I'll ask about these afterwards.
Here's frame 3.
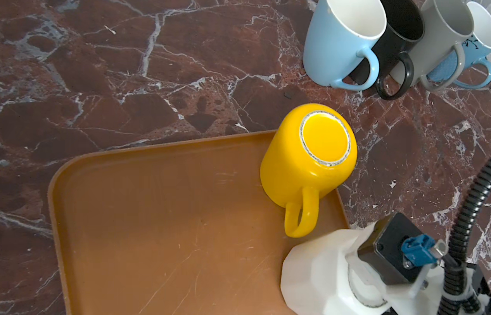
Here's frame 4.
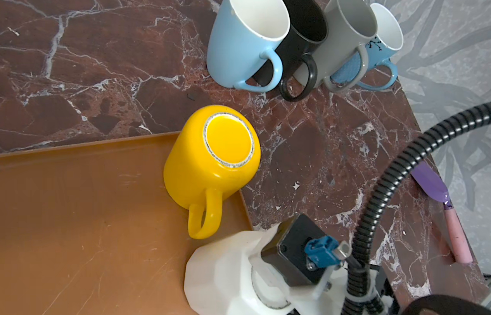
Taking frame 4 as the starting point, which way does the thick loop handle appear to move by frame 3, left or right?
right

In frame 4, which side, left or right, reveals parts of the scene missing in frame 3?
right

